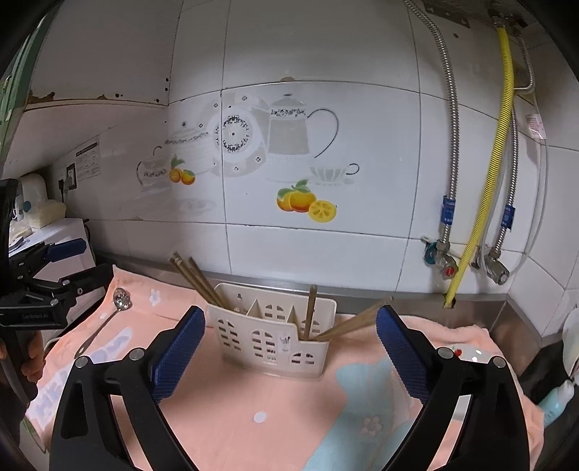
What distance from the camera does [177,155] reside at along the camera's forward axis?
14.47 inches

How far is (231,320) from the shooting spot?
31.1 cm

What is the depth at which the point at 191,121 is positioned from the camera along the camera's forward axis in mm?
336

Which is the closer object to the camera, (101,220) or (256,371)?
(256,371)

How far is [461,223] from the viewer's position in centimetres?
30.8

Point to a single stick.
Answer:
(310, 312)

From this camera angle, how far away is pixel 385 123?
281 mm

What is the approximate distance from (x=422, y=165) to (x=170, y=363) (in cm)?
38.4

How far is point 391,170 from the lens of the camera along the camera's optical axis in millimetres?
309

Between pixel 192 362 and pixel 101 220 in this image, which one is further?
pixel 101 220

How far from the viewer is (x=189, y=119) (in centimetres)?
33.4

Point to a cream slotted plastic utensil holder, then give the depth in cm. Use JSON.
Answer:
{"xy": [271, 341], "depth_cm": 30.6}

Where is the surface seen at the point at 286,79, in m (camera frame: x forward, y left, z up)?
(0.282, 0.003, 0.265)

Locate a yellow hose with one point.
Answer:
(496, 163)

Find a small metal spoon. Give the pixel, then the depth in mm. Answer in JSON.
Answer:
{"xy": [105, 322], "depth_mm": 405}

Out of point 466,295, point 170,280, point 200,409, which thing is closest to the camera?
point 200,409

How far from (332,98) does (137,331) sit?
61.0 cm

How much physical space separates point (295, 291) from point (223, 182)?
9.24 inches

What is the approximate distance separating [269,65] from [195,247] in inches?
14.88

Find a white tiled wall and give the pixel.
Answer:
(326,54)

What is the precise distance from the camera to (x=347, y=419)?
0.857 ft

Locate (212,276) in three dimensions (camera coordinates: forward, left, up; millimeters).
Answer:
(435, 156, -61)
